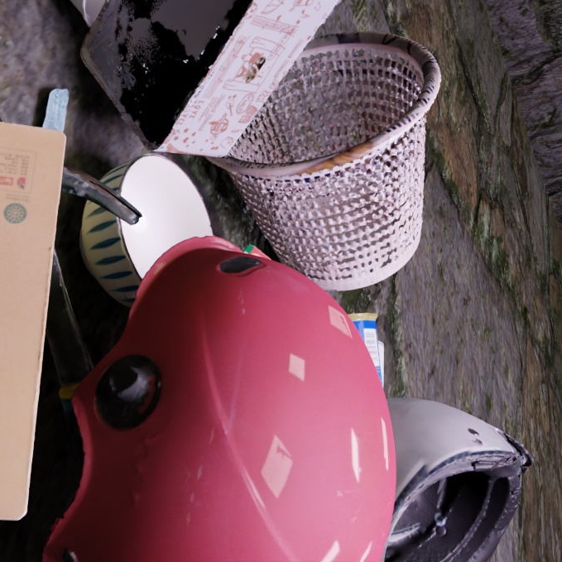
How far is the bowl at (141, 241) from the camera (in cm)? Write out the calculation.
Edge pixels: (86, 266), (189, 176)
Actual size ≈ 10.3 cm
Size in pixels = √((189 - 86)² + (266 - 176)²) = 137 px
Focal length ≈ 760 px
Depth = focal length × actual size / size in pixels = 760 × 10.3 / 137 = 57.1 cm
